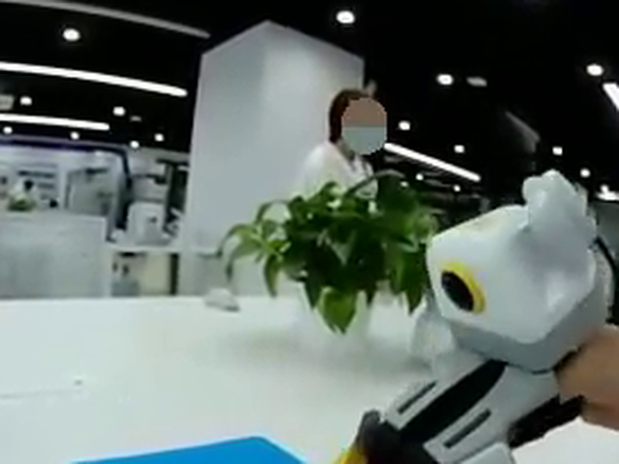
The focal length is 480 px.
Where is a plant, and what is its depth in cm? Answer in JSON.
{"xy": [353, 242], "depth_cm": 74.6}
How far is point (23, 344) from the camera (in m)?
0.75
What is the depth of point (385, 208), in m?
0.80
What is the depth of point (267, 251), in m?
0.85
